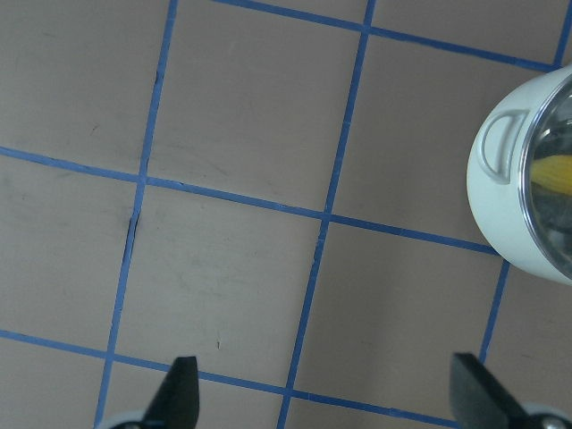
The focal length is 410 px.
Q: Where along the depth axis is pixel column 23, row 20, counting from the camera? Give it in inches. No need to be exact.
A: Its depth is about 20 inches.
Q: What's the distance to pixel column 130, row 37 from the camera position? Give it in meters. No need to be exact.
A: About 0.51 meters.
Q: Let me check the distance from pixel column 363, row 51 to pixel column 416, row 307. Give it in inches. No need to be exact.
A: That's roughly 13 inches.
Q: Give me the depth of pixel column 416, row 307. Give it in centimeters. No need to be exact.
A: Looks like 53 centimeters.
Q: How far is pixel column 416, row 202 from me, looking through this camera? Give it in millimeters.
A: 523 millimeters.
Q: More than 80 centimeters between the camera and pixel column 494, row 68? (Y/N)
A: N
